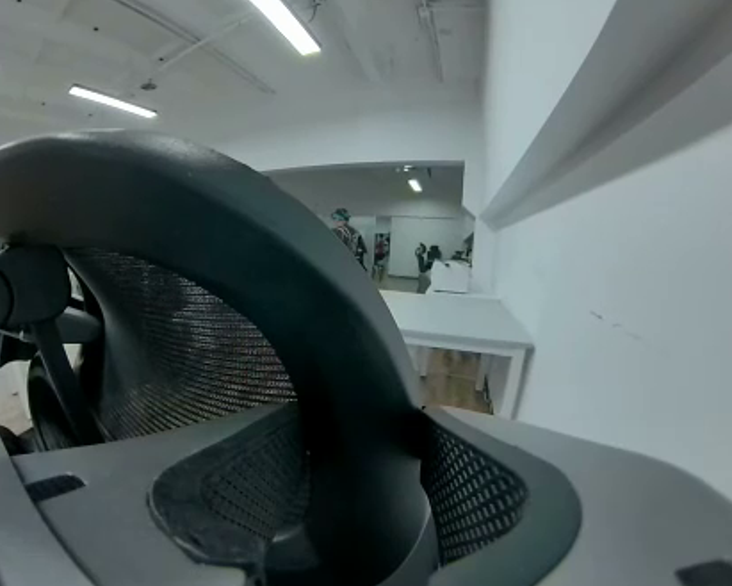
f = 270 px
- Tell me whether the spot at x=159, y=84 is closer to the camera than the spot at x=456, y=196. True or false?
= True
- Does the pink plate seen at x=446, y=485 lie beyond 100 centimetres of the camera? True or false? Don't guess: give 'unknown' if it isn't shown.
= unknown
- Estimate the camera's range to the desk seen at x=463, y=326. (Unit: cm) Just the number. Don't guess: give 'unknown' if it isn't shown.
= 130
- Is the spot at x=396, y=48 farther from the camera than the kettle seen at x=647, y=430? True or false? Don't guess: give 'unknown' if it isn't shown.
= unknown
